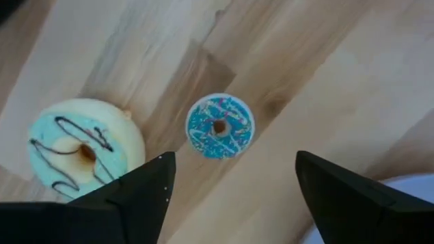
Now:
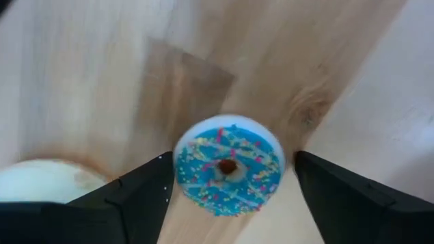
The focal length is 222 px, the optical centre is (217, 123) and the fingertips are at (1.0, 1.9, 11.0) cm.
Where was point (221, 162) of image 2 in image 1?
[216, 123]
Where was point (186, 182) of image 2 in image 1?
[194, 128]
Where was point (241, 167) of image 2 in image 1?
[228, 127]
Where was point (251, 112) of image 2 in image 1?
[241, 97]
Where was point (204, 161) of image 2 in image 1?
[209, 116]
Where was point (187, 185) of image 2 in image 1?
[194, 130]
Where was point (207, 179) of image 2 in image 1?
[207, 130]
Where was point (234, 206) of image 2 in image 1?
[220, 150]
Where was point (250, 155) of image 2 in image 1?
[236, 117]
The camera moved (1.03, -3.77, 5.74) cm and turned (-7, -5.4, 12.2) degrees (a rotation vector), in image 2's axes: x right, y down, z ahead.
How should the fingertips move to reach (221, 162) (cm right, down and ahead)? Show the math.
In image 1: (216, 123)
Lens distortion: small
Corrected for the turn = (216, 123) rotated by (7, 5.4, -12.2) degrees = (234, 94)
Parallax in y = 94 - 162 = -68 px
Pixels from centre = 94 - 123 = -29 px
Depth = (focal length · move down - pixels from centre · move ahead) / parallax = (222 · (-3.77) - (-29) · 5.74) / (-68) = (-836.94 - (-166.46)) / (-68) = -670.48 / (-68) = 9.9 cm
Right of the camera = (x - centre x) · depth / focal length = (221 - 217) · 9.9 / 222 = 0.2 cm
Down from the camera = (y - centre y) · depth / focal length = (162 - 123) · 9.9 / 222 = 1.7 cm
From the fingertips = (right, down, depth) - fingertips = (0.2, 1.7, 9.9) - (1.0, 1.9, 11.0) = (-0.8, -0.2, -1.1) cm
Is that point where the fingertips would close? yes
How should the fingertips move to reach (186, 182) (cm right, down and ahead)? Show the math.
In image 1: (194, 128)
Lens distortion: small
Corrected for the turn = (194, 128) rotated by (7, 5.4, -12.2) degrees = (214, 104)
Parallax in y = 104 - 182 = -78 px
Pixels from centre = 104 - 123 = -19 px
Depth = (focal length · move down - pixels from centre · move ahead) / parallax = (222 · (-3.77) - (-19) · 5.74) / (-78) = (-836.94 - (-109.06)) / (-78) = -727.88 / (-78) = 9.3 cm
Right of the camera = (x - centre x) · depth / focal length = (186 - 217) · 9.3 / 222 = -1.3 cm
Down from the camera = (y - centre y) · depth / focal length = (182 - 123) · 9.3 / 222 = 2.5 cm
From the fingertips = (right, down, depth) - fingertips = (-1.3, 2.5, 9.3) - (1.0, 1.9, 11.0) = (-2.3, 0.6, -1.7) cm
Is that point where the fingertips would close? maybe
